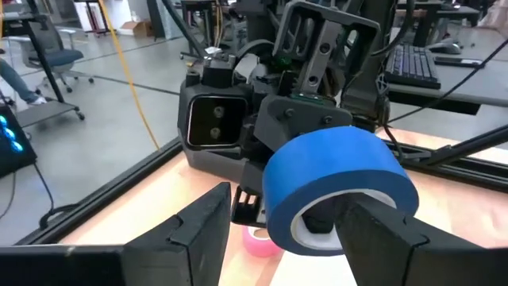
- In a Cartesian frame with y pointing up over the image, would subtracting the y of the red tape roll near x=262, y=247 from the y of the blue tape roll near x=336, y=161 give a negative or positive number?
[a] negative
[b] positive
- [b] positive
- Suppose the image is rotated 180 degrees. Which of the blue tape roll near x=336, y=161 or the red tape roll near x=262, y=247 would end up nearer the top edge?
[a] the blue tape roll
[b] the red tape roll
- [b] the red tape roll
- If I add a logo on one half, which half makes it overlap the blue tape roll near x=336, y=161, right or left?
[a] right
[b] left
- [a] right
